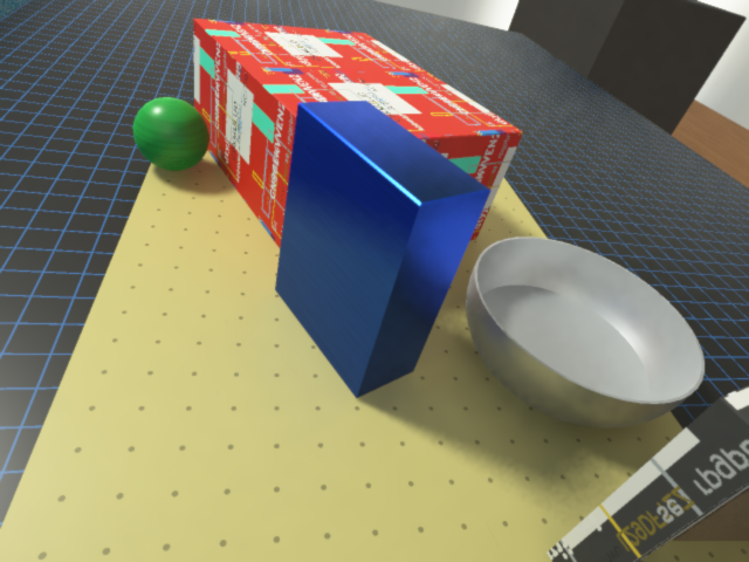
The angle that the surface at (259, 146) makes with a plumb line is 0 degrees.
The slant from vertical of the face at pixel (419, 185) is 90 degrees.
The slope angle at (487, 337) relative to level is 82 degrees.
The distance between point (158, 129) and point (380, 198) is 0.239 meters.
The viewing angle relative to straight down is 52 degrees.
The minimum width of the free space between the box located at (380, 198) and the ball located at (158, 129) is 0.143 meters.
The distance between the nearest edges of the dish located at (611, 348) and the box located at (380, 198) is 0.036 meters.
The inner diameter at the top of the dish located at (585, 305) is 0.144 meters.
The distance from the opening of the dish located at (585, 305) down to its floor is 0.038 meters.
